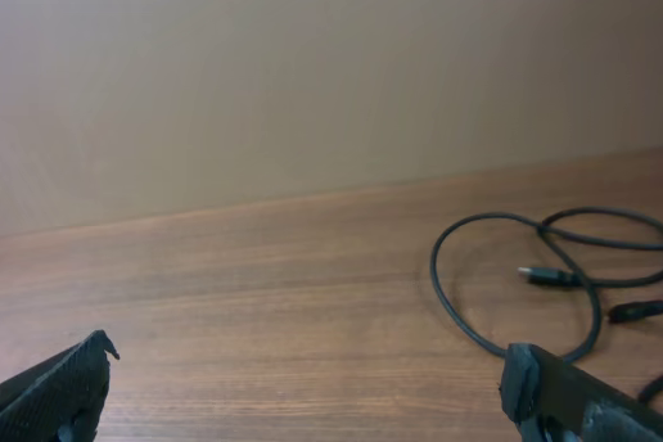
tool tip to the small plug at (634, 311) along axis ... 178 mm
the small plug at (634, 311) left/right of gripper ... right
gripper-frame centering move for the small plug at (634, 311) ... 239 mm to the right / 125 mm down
